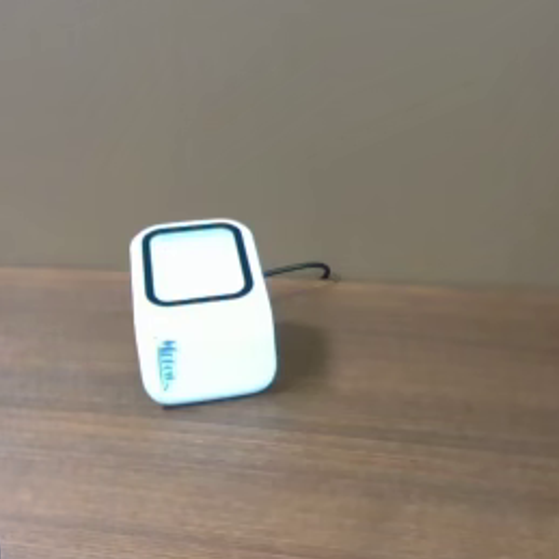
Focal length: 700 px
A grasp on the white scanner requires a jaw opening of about 88 mm.
